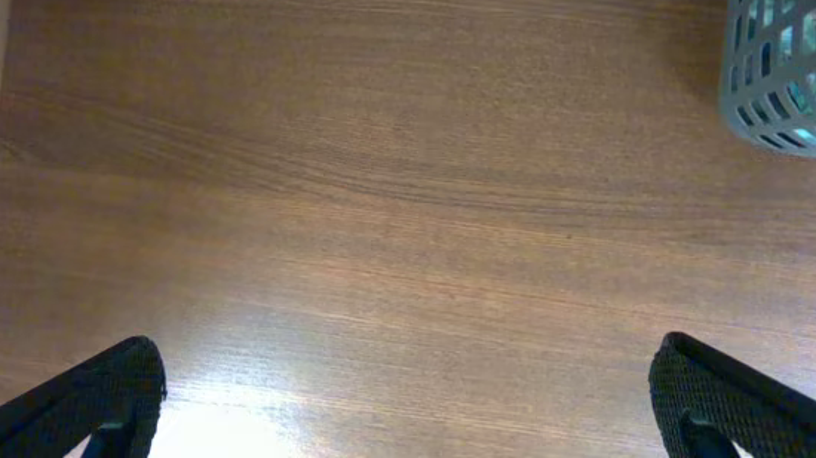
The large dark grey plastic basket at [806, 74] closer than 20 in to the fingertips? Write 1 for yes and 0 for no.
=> 1
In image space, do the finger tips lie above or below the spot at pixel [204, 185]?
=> below
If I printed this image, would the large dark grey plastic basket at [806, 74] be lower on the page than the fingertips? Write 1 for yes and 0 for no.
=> 0
